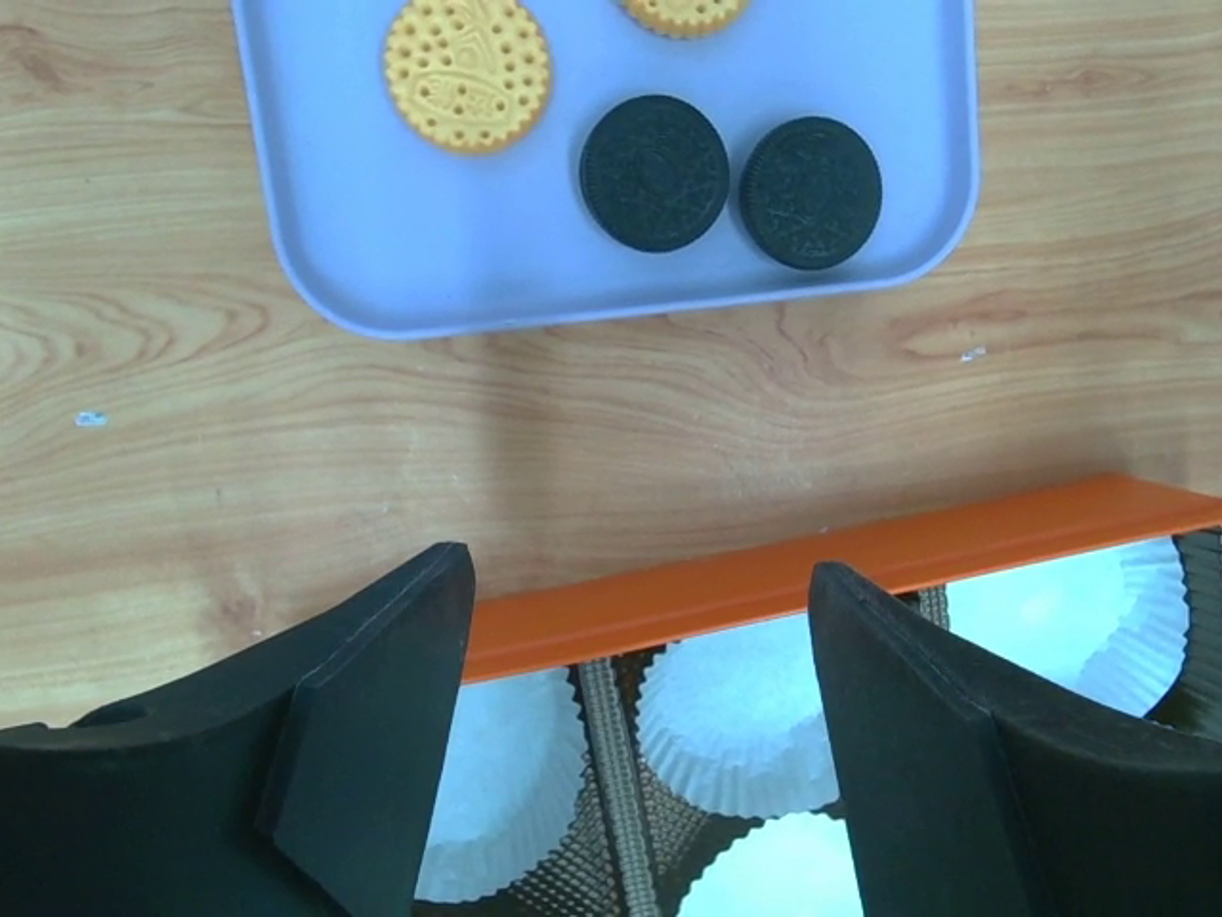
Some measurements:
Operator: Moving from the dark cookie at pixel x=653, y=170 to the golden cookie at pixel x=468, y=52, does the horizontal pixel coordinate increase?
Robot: no
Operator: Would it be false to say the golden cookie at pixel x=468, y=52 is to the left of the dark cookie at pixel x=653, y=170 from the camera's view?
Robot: no
